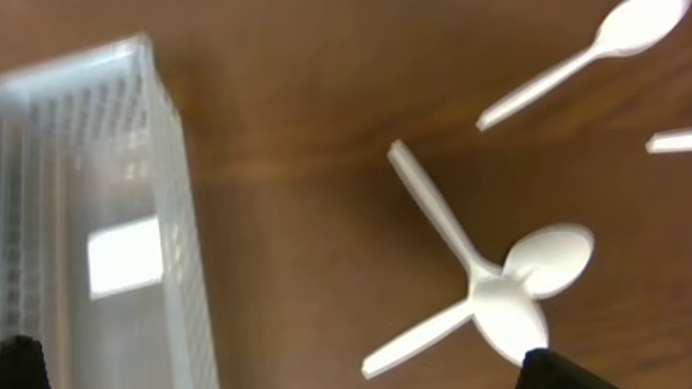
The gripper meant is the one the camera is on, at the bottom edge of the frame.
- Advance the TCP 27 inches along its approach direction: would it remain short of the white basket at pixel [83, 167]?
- Nope
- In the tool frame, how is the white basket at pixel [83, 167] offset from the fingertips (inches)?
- 6.3 inches to the left, 3.0 inches down and 12.3 inches forward
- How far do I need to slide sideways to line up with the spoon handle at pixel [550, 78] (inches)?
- 7.8 inches to the right
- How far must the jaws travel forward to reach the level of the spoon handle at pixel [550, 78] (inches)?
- Approx. 11.9 inches
